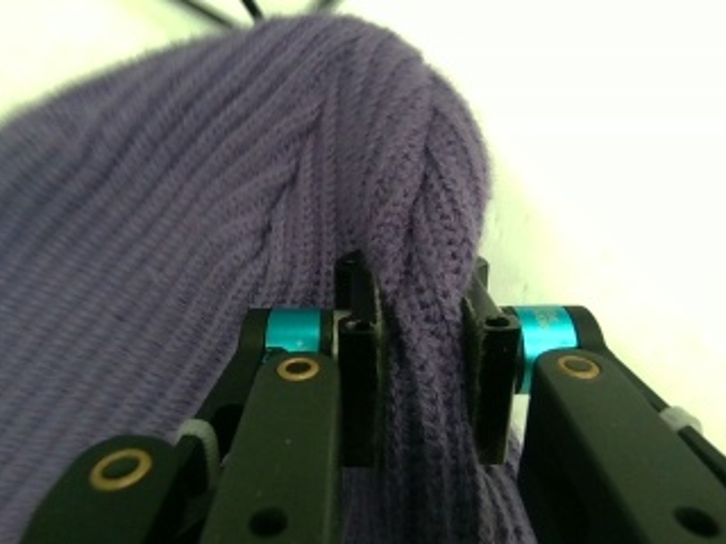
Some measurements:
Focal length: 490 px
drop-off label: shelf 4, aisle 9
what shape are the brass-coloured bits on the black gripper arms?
they're round rings with a hole in the middle.
quick q: the purple beanie at <157, 227> under 0.3 m from the cam? Yes or no?
Yes
is the spot at <137, 377> behind the spot at <51, 48> depth-wise
Yes or no?
No
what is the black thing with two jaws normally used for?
it's a gripper, used for grabbing and holding things.
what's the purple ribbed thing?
some knitted fabric, maybe a beanie
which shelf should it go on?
shelf 4
Seen from the camera, which is farther off, the spot at <468, 375> or the spot at <704, 239>?
The spot at <704, 239>
